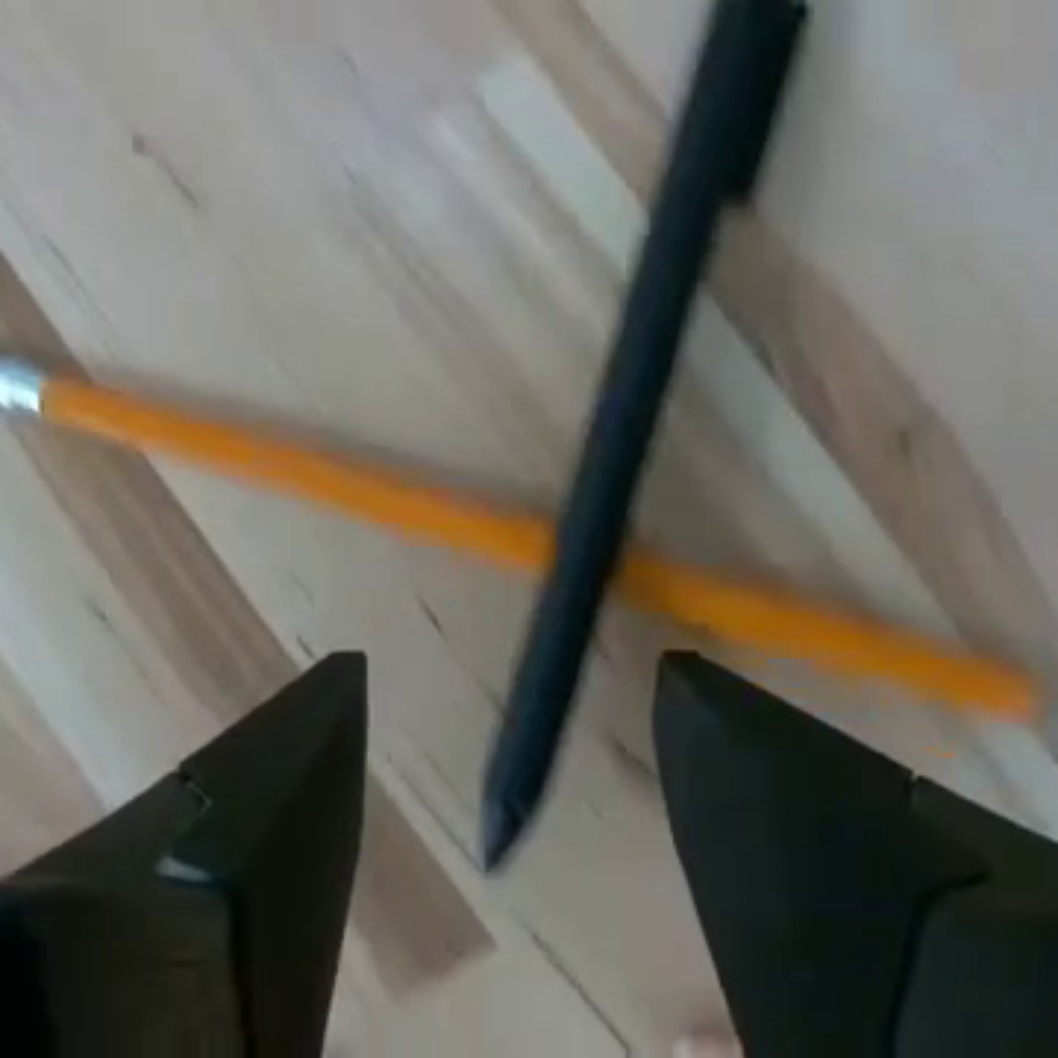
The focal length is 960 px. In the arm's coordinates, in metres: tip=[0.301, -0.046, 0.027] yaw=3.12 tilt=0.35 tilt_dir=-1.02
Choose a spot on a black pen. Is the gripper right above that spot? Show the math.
Black pen: at (727, 116)
Spot straight below the gripper: (556, 654)
Gap right in the picture ≈ 0.023 m
Gap up in the picture ≈ 0.076 m
Picture right, in the arm's axes = (cos(yaw), sin(yaw)) = (cos(3.12), sin(3.12)) = (-1.000, 0.022)
Picture up, in the arm's axes = (-sin(yaw), cos(yaw)) = (-0.022, -1.000)
Move = gap right × picture right + gap up × picture up = 0.023 × (-1.000, 0.022) + 0.076 × (-0.022, -1.000) = (-0.025, -0.075) m
Goal = tip + move = (0.301, -0.046) + (-0.025, -0.075) = (0.276, -0.121) m
Distance to move = √((-0.025)² + (-0.075)²) = 0.079 m
Lined up (within 0.02 m)? 0.079 ≥ 0.02, so no
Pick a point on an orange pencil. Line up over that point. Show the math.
Orange pencil: at (747, 615)
Spot straight below the gripper: (556, 654)
Gap right in the picture ≈ 0.027 m
Gap up in the picture ≈ 0.006 m
Picture right, in the arm's axes = (cos(yaw), sin(yaw)) = (cos(3.12), sin(3.12)) = (-1.000, 0.022)
Picture up, in the arm's axes = (-sin(yaw), cos(yaw)) = (-0.022, -1.000)
Move = gap right × picture right + gap up × picture up = 0.027 × (-1.000, 0.022) + 0.006 × (-0.022, -1.000) = (-0.027, -0.005) m
Goal = tip + move = (0.301, -0.046) + (-0.027, -0.005) = (0.274, -0.051) m
Distance to move = √((-0.027)² + (-0.005)²) = 0.027 m
Lined up before moving (within 0.02 m)? 0.027 ≥ 0.02, so no
